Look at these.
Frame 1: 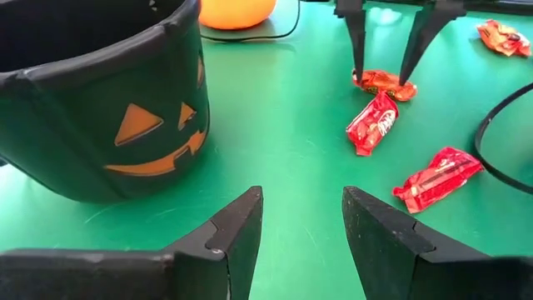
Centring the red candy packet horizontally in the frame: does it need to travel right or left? left
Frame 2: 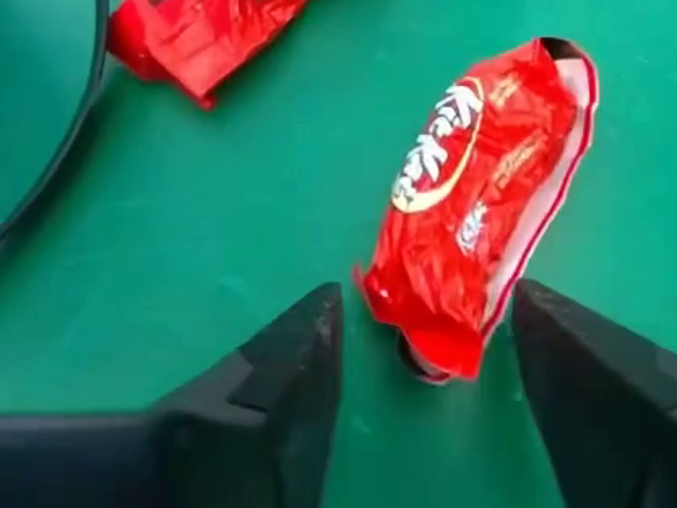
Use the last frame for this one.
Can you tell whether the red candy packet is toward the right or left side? right
